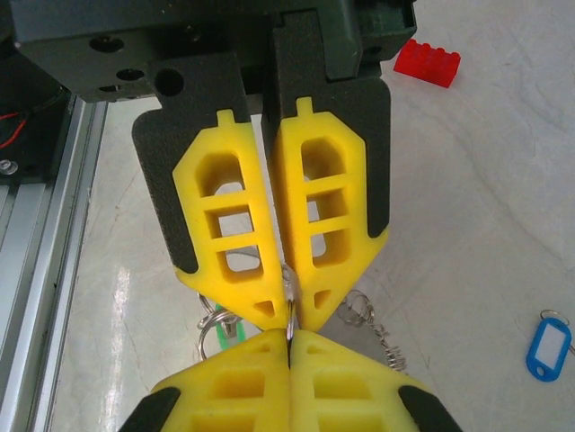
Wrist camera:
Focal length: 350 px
(1) Can you tell how far pixel (65, 303) is from the camera? Tell me briefly.
Solution: Looks like 260 millimetres.
(2) Is pixel (310, 56) in front of pixel (106, 279), as seen from the camera? (Y/N)
Solution: Y
(3) What's the range from the camera to pixel (35, 100)? Tell me briefly.
Solution: 315 millimetres, roughly.
(4) Need the farther of pixel (39, 177) and pixel (367, 194) from the camera. Tell me briefly.
Solution: Pixel (39, 177), by depth.
(5) What's the depth to pixel (530, 229)? Tell me briefly.
Solution: The camera is 306 millimetres from pixel (530, 229).
(6) How far is pixel (530, 229) away from pixel (310, 56)? Tell me briefly.
Solution: About 313 millimetres, straight-line.
